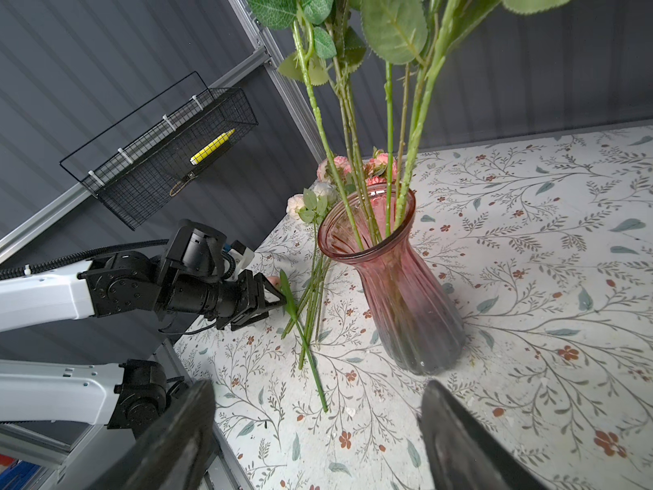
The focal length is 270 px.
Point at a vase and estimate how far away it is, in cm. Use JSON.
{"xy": [417, 319], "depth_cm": 28.7}
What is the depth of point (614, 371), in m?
0.261
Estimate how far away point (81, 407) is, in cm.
36.9
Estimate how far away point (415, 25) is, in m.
0.171
